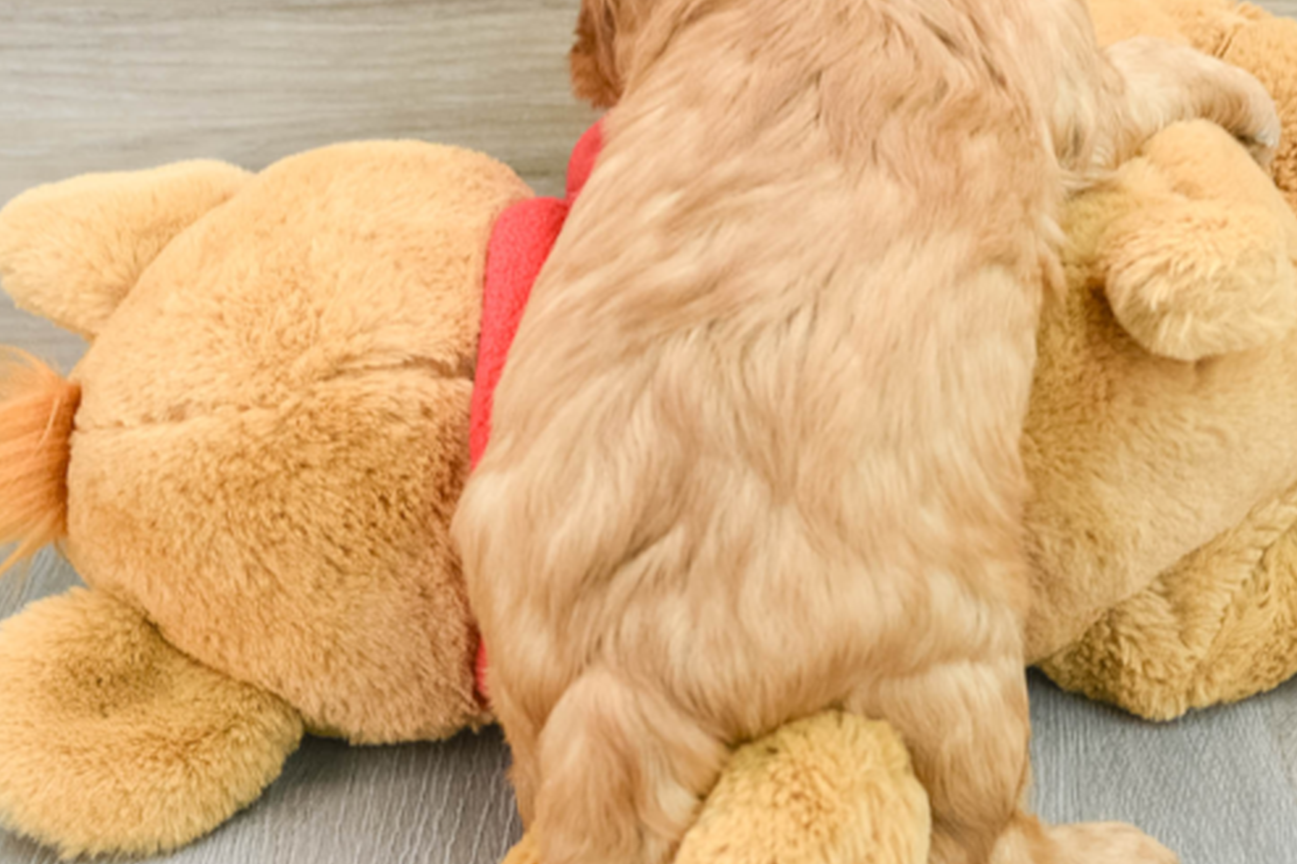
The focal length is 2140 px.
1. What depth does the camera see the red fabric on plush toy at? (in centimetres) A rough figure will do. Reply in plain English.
58 cm.
